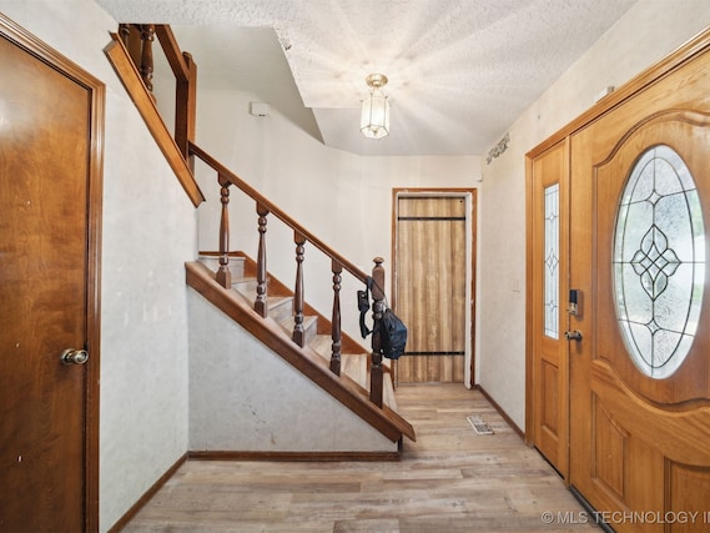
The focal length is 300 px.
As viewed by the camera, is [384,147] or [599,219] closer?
[599,219]

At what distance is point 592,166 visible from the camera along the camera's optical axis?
1449 mm

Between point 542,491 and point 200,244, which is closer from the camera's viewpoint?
point 542,491

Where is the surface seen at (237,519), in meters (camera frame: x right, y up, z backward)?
(-0.57, -1.24, -1.52)

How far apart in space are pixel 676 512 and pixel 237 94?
3.96 m

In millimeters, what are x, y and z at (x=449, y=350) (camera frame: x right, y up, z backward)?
(1034, -898, -3201)

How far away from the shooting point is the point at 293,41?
1.56m

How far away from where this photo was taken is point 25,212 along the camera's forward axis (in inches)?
42.4

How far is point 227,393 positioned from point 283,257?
1.41 meters

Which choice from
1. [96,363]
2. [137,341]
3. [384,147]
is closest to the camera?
[96,363]

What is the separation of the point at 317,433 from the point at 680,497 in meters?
1.70

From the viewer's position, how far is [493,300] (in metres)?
2.68

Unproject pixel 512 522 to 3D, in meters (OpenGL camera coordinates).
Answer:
(0.77, -1.25, -1.44)

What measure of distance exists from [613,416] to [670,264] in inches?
29.5

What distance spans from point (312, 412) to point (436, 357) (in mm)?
1709

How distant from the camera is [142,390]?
1.59 meters

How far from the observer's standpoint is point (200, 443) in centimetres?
197

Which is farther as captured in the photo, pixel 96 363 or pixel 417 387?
pixel 417 387

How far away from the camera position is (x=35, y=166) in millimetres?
1100

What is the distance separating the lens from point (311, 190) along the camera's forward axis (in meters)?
3.07

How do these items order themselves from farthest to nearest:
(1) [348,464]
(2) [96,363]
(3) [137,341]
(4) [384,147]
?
(4) [384,147], (1) [348,464], (3) [137,341], (2) [96,363]

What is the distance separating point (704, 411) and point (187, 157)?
288 cm

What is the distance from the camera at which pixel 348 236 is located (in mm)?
3088
